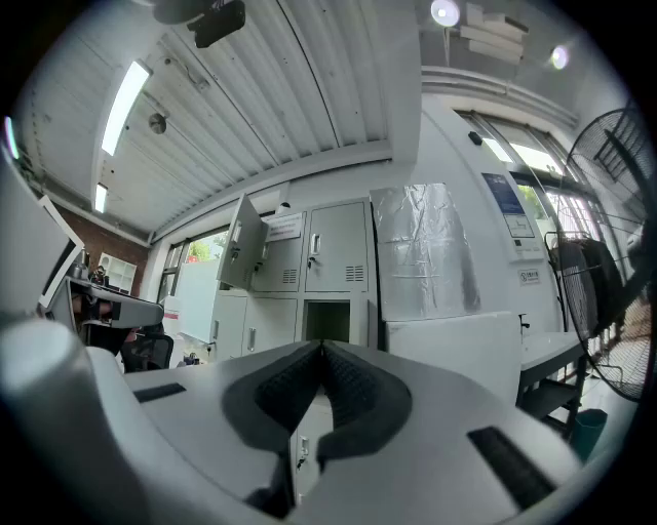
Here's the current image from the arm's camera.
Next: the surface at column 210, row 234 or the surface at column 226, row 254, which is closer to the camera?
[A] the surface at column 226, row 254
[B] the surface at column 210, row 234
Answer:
A
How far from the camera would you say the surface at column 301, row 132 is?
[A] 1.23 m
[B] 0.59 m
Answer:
A
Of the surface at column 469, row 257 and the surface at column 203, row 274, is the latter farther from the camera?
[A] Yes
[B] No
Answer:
A
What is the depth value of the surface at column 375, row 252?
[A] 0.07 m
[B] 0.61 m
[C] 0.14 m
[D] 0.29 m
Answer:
B
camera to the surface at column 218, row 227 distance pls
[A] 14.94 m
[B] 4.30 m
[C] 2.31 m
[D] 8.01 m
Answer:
C
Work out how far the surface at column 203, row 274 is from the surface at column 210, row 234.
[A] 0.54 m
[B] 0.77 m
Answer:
B
